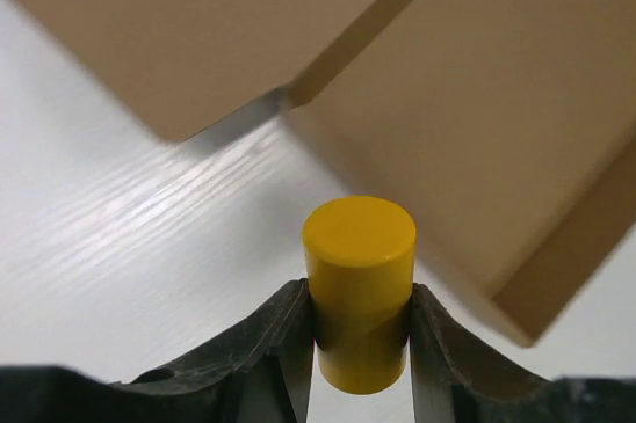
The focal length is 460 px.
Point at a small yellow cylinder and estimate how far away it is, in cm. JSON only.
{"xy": [360, 287], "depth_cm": 11.4}
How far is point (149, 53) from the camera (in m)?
0.201
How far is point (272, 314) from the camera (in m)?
0.109
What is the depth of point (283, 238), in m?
0.273
